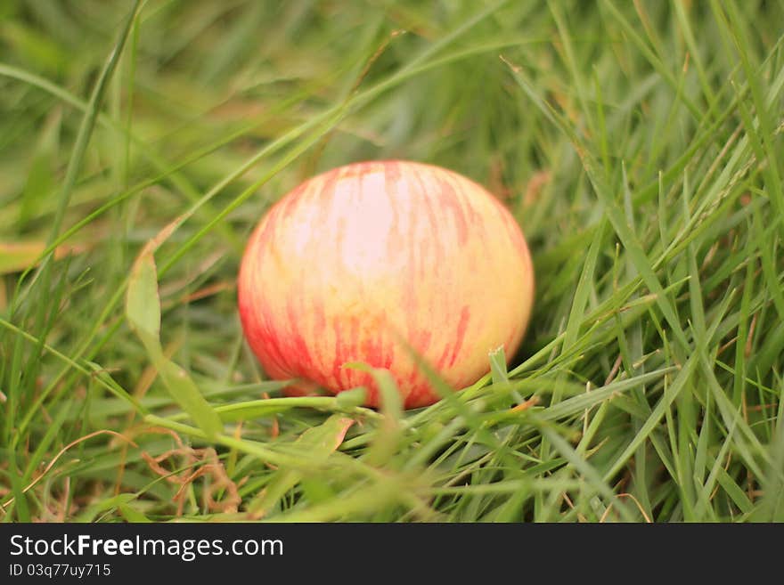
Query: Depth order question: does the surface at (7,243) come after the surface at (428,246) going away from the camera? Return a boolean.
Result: True
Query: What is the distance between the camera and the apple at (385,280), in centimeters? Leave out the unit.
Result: 23.9
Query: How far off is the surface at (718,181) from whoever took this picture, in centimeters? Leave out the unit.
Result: 24.9
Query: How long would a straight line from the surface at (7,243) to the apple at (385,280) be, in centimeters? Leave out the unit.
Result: 11.8
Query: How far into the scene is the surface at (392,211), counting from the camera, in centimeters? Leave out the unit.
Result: 24.3
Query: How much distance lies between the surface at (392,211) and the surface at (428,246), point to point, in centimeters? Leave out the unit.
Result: 1.1
